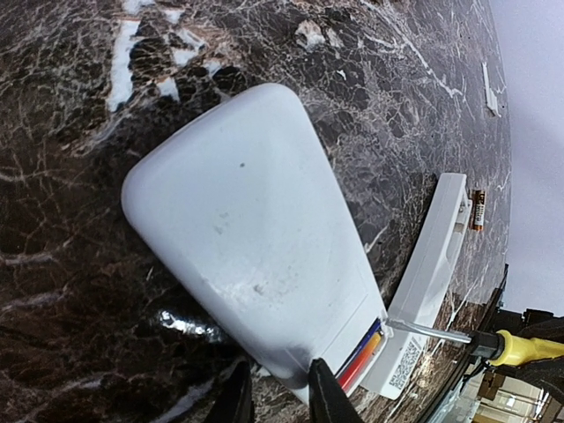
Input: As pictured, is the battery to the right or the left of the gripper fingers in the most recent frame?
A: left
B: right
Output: B
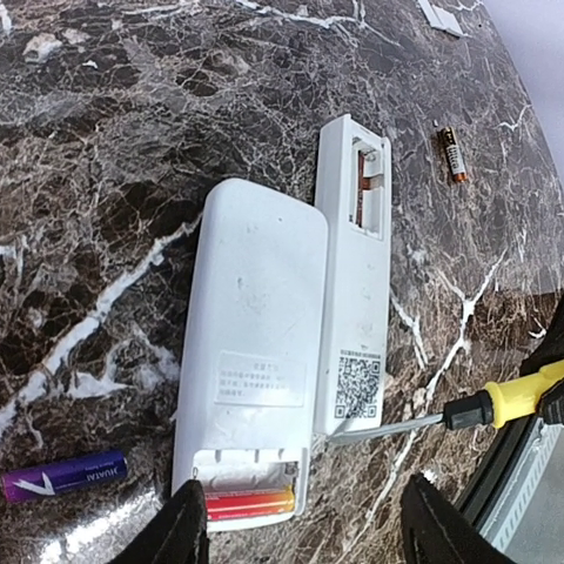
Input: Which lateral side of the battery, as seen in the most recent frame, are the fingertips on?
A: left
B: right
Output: B
